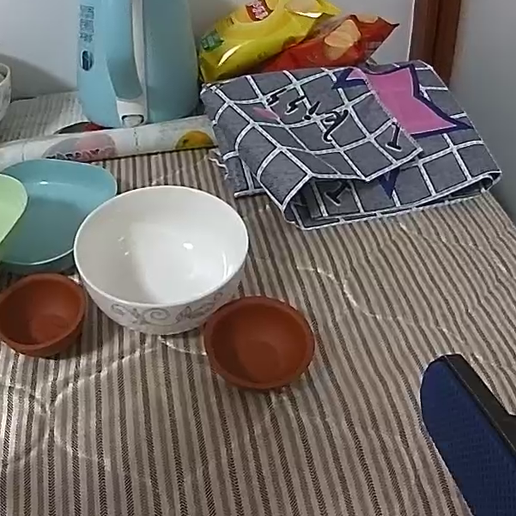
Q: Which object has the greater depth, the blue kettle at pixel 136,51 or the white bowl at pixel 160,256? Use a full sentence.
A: Given the blue kettle at pixel 136,51 and the white bowl at pixel 160,256, the farther one from the lens is the blue kettle.
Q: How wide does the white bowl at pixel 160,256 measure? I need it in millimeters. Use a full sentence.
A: The width across the white bowl at pixel 160,256 works out to 120 mm.
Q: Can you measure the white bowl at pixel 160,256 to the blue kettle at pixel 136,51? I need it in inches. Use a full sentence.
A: The 3D distance between the white bowl at pixel 160,256 and the blue kettle at pixel 136,51 comes to 9.1 in.
